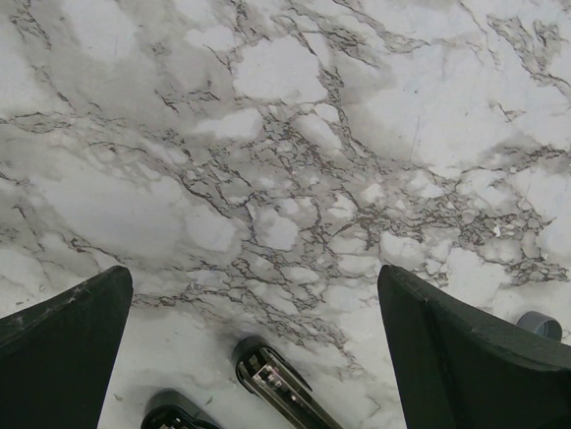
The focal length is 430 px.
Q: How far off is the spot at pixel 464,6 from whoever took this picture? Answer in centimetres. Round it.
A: 29 centimetres
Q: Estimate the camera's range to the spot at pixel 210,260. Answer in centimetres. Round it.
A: 26 centimetres
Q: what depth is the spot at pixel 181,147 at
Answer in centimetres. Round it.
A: 24 centimetres
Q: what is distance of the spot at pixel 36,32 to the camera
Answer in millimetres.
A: 215 millimetres
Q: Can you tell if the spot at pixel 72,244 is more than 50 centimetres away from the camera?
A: no
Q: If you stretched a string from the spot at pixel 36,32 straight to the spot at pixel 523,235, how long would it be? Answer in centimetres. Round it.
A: 35 centimetres
